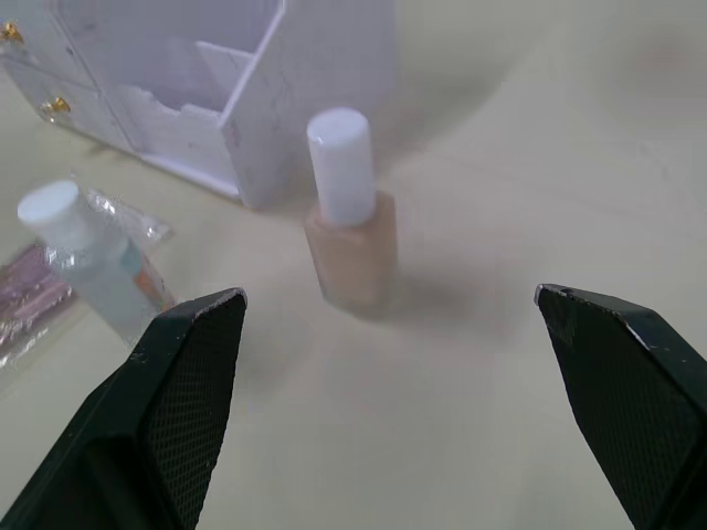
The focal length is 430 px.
Operator: Between pixel (162, 359) and pixel (289, 115), which is further from where the shot was taken?
Robot: pixel (289, 115)
Operator: Need to know the nearer one: pixel (51, 252) or pixel (286, 60).
Robot: pixel (51, 252)
Operator: From the camera's point of view, which is nearer: pixel (52, 187) or pixel (320, 91)?
Robot: pixel (52, 187)
